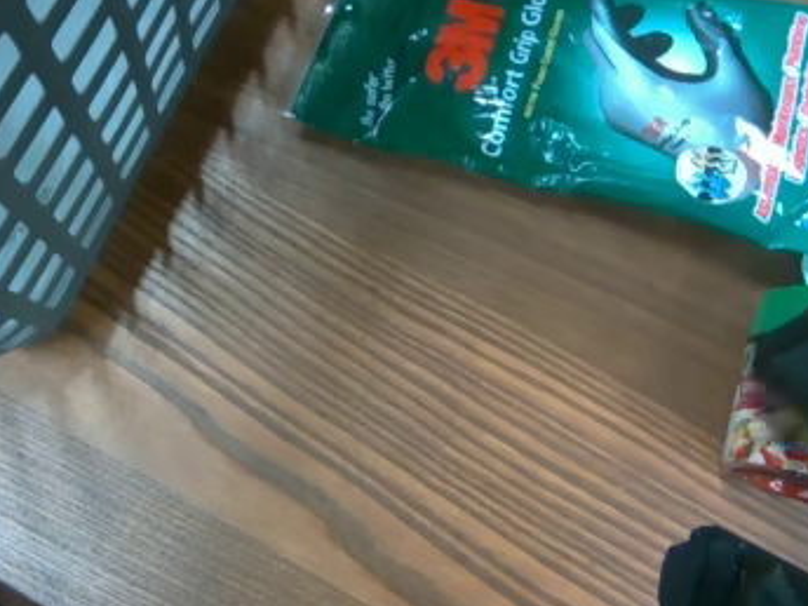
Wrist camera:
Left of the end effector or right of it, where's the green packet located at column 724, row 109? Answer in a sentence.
The lateral correction needed for the green packet is to the right.
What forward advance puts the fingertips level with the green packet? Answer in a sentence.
Measured along the approach axis, the fingertips are short of the green packet by 30.0 centimetres.
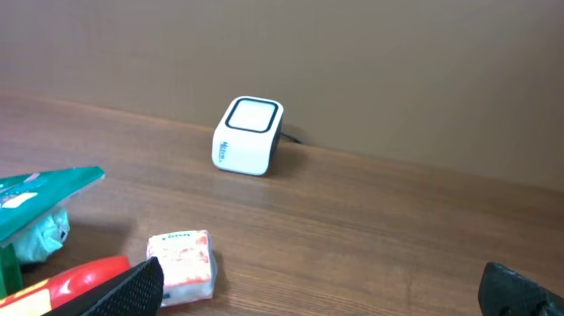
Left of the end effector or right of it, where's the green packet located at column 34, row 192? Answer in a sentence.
The lateral correction needed for the green packet located at column 34, row 192 is to the left.
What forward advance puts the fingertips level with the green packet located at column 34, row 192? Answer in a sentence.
Measured along the approach axis, the fingertips are short of the green packet located at column 34, row 192 by 17.5 centimetres.
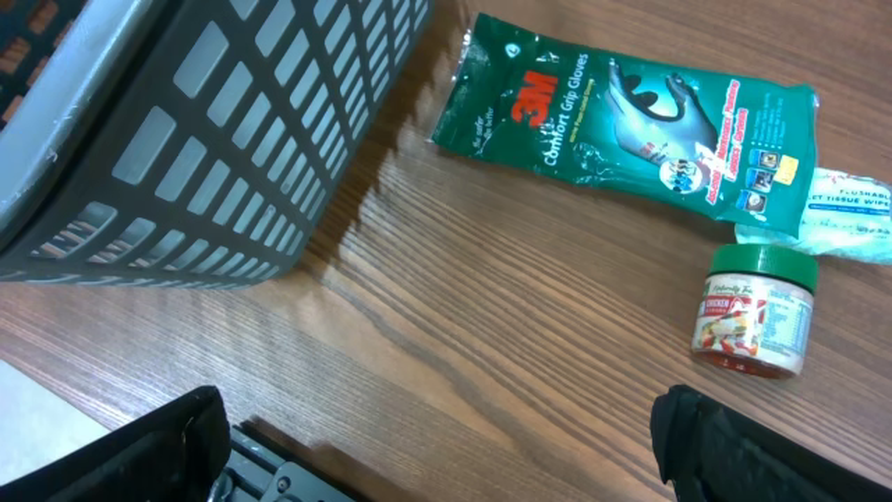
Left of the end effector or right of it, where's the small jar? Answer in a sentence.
The lateral correction needed for the small jar is to the right.
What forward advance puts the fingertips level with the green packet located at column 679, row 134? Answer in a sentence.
Measured along the approach axis, the fingertips are short of the green packet by 30.4 centimetres.
